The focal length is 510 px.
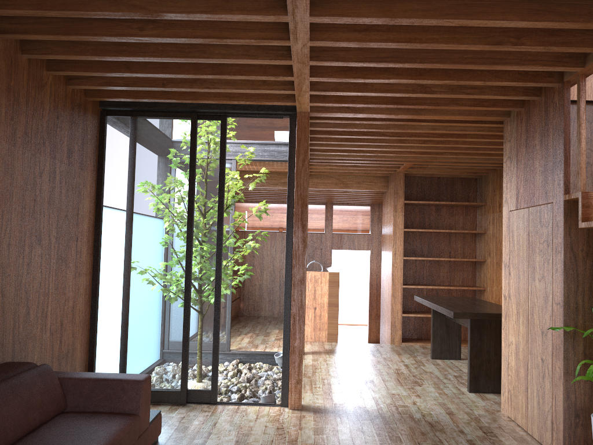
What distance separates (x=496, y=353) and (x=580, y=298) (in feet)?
5.27

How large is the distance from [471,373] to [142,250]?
118 inches

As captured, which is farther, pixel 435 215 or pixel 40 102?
pixel 435 215

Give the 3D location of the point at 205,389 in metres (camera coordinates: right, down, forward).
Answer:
(-0.77, 1.28, 4.01)

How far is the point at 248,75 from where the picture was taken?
322 centimetres

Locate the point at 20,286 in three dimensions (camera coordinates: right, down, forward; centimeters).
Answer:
(-167, 36, 301)

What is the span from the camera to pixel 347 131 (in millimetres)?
4814

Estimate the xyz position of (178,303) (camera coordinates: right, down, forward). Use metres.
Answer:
(-0.99, 0.61, 3.99)

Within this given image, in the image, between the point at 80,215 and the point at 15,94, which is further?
the point at 80,215

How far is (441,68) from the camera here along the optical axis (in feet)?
10.5

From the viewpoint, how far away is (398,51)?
2.94 metres

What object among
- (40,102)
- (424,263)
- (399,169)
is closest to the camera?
(40,102)

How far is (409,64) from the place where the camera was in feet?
9.66

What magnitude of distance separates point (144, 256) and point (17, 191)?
1.22 m

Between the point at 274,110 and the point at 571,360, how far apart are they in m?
2.68

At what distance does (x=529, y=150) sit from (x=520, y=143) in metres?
0.16

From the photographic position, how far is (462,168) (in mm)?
6601

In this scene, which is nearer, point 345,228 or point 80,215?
point 80,215

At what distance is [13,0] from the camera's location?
2394mm

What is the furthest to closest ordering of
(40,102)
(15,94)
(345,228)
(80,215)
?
(345,228) > (80,215) > (40,102) > (15,94)

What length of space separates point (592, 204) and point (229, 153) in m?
4.17

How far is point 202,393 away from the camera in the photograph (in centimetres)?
400

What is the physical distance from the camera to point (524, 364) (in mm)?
3607
